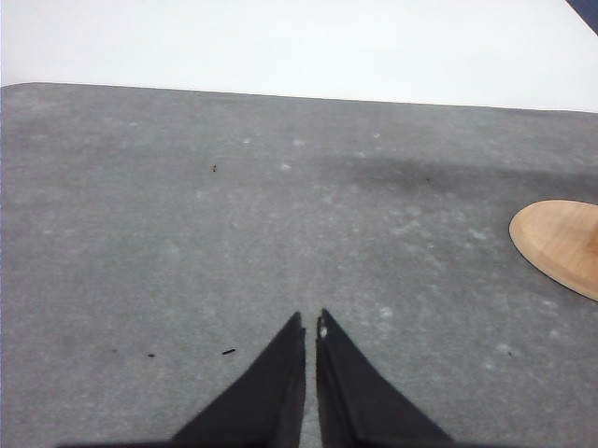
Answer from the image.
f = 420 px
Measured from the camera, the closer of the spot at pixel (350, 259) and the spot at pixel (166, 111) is the spot at pixel (350, 259).
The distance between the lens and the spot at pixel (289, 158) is 496 millimetres.
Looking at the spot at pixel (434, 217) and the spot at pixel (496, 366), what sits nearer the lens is the spot at pixel (496, 366).
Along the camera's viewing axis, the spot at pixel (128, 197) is 394 millimetres out.
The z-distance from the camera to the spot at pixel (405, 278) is 326 millimetres.
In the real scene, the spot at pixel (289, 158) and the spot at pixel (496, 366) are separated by 319 millimetres, point to point.
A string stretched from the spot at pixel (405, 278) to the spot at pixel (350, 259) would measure 46 millimetres.
